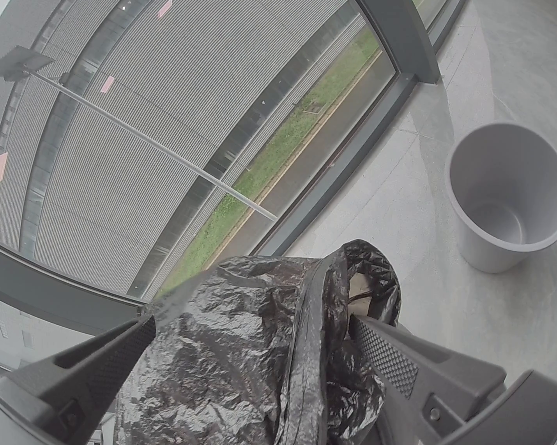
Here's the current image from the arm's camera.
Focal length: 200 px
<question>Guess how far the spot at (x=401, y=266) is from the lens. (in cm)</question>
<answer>Its depth is about 48.4 centimetres.</answer>
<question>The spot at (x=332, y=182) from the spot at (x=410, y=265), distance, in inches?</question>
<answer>14.5 inches</answer>
